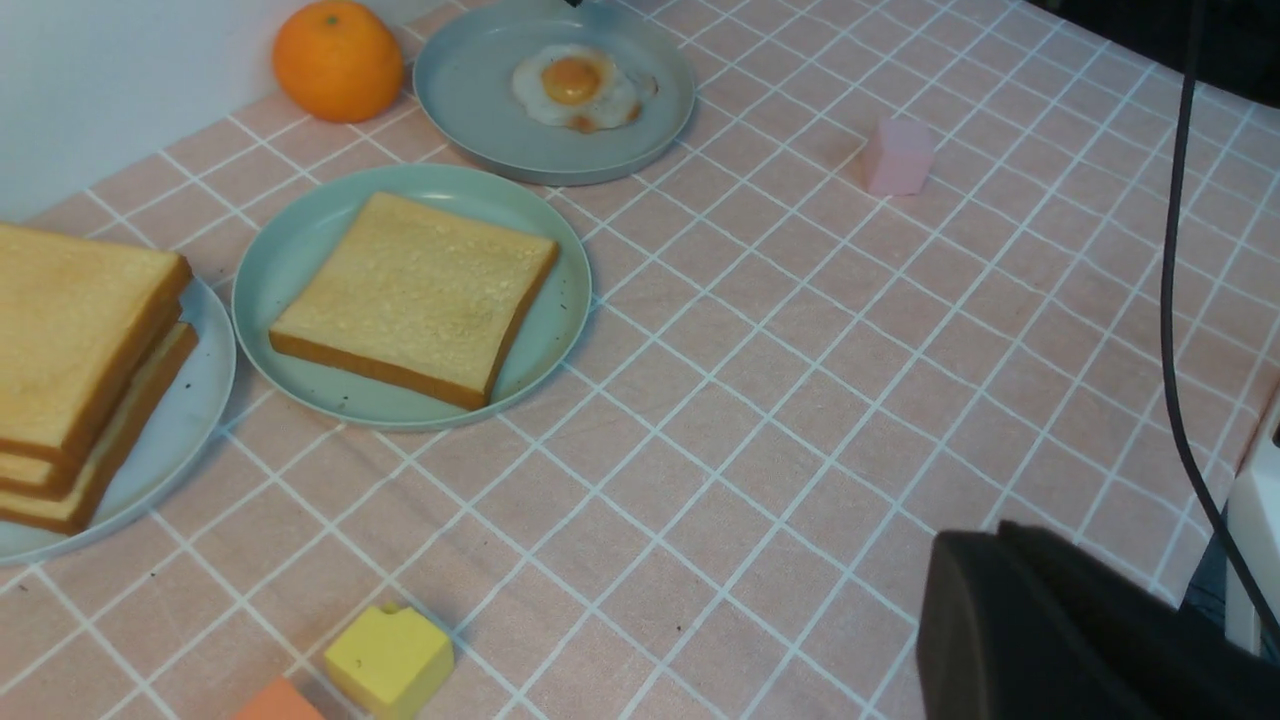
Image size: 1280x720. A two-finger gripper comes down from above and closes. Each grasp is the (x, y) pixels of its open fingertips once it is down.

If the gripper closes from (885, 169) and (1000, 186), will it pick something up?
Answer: No

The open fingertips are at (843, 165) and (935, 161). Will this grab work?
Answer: Yes

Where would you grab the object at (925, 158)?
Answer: [[857, 140], [916, 205]]

